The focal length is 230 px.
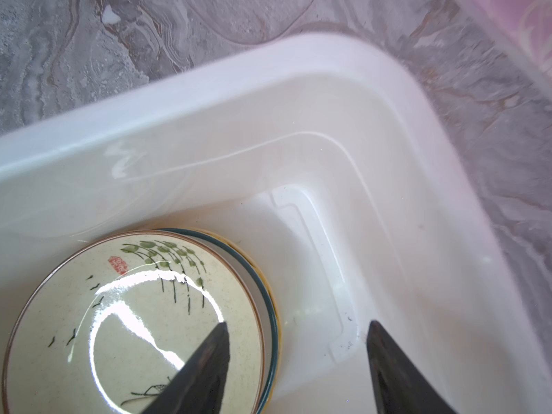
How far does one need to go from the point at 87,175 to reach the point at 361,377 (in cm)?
28.8

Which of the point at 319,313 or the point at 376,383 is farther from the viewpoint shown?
the point at 319,313

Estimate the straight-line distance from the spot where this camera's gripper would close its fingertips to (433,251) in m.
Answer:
0.066

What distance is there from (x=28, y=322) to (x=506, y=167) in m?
0.473

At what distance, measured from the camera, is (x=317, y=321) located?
25.0 cm

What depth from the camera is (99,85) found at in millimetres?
269

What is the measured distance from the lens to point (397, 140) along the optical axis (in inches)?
3.38

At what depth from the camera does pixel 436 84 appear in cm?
26.2

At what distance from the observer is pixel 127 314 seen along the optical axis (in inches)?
7.89

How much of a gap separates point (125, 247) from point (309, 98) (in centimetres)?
17.5

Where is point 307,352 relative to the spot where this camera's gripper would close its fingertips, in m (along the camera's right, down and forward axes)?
(0.026, 0.095, 0.153)

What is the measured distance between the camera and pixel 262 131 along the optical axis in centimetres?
11.4

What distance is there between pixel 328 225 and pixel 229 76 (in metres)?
0.199

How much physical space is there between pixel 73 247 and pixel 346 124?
21.0 cm

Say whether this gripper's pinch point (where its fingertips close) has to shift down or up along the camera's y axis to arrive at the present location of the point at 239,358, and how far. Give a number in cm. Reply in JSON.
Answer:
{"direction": "down", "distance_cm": 6.0}

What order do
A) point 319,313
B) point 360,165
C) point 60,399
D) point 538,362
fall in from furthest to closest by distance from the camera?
point 319,313 > point 60,399 > point 360,165 > point 538,362

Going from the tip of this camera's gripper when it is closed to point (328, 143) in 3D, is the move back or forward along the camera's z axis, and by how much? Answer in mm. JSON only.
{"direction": "forward", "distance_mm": 34}

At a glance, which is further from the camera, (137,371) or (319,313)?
(319,313)

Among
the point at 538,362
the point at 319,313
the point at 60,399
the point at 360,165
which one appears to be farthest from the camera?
the point at 319,313

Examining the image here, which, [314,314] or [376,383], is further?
[314,314]

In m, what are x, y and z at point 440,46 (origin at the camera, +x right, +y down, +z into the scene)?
(0.201, -0.183, 0.264)

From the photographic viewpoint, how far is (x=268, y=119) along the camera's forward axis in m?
0.104

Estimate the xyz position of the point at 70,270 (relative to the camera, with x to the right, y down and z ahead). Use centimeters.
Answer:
(-15.1, 4.4, 18.6)

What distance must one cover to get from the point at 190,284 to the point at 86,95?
9.04 inches

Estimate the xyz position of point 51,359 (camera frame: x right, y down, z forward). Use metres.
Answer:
(-0.164, 0.105, 0.188)

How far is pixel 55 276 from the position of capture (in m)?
0.183

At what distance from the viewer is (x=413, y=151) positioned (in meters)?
0.081
